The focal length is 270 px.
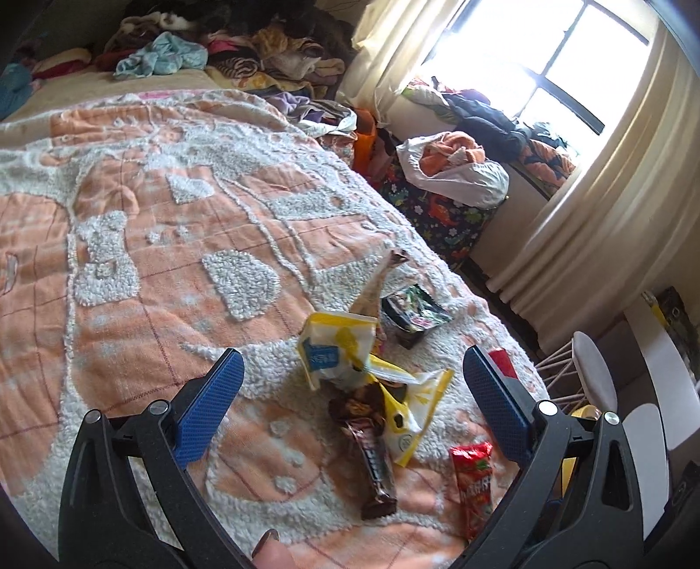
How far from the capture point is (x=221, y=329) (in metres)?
0.143

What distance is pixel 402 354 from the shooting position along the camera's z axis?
0.669 ft

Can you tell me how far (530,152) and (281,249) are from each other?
4.655 feet

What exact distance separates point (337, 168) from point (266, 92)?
1178 millimetres

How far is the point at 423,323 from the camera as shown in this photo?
20.6cm

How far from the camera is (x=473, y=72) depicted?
1.370m

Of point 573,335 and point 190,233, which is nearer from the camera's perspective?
point 190,233

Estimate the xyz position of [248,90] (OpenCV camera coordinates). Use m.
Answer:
(-0.521, -0.973, 1.071)

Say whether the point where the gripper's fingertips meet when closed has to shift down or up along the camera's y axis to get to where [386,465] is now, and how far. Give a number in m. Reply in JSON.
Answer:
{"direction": "down", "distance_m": 0.067}

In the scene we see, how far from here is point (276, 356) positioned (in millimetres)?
150

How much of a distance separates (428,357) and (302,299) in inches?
4.54

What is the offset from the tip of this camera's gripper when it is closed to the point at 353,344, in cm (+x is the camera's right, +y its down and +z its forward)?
(0.2, 0.0, 1.1)

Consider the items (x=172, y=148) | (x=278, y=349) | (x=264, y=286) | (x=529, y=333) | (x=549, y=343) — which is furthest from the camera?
(x=529, y=333)

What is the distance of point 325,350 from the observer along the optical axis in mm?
138

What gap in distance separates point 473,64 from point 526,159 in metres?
1.014

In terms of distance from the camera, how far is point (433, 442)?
15.4 cm

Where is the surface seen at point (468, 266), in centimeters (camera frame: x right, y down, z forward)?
(65.4, -6.7, 138.1)

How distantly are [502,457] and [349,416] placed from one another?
15.6 centimetres

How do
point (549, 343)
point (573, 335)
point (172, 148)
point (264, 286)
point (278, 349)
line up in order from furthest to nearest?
point (549, 343)
point (573, 335)
point (172, 148)
point (264, 286)
point (278, 349)

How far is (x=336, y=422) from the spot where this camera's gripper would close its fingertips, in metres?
0.045

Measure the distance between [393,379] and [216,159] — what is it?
0.300 m

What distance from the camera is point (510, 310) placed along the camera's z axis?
1.266m

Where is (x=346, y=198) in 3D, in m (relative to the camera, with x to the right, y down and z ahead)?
(-0.004, -0.095, 0.306)

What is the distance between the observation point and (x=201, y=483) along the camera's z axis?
0.083 meters

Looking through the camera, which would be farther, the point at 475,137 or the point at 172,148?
the point at 475,137

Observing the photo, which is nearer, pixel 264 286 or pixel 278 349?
pixel 278 349

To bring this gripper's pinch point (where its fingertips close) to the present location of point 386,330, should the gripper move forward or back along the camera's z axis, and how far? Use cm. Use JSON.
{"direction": "forward", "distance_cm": 6.9}
